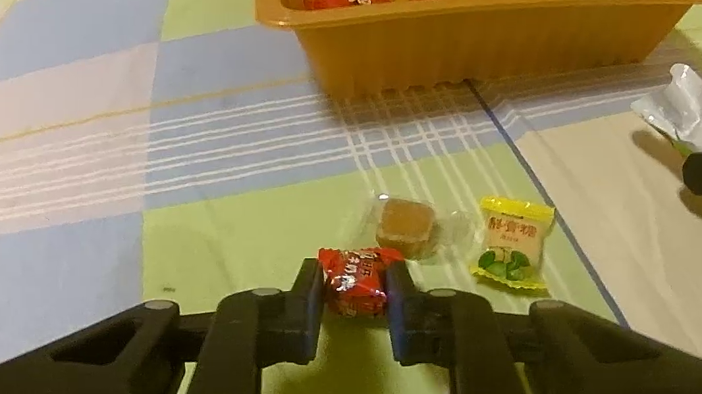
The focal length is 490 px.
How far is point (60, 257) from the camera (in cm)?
18.5
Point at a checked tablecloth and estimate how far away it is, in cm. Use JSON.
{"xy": [60, 102], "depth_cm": 26.4}
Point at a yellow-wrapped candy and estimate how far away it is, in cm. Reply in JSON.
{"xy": [512, 245], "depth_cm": 17.8}
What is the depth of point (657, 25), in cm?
24.6
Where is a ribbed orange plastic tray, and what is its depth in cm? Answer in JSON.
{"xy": [474, 43], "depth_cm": 23.7}
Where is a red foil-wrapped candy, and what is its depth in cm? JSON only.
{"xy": [355, 279], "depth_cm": 14.8}
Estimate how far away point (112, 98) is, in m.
0.265
